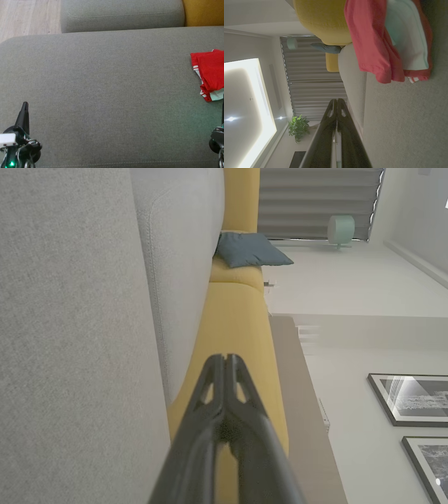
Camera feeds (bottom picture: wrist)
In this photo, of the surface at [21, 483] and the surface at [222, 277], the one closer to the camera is the surface at [21, 483].
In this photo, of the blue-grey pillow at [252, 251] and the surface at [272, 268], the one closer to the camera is the blue-grey pillow at [252, 251].
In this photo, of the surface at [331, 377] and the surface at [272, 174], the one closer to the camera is the surface at [331, 377].
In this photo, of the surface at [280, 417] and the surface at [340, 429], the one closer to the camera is the surface at [280, 417].
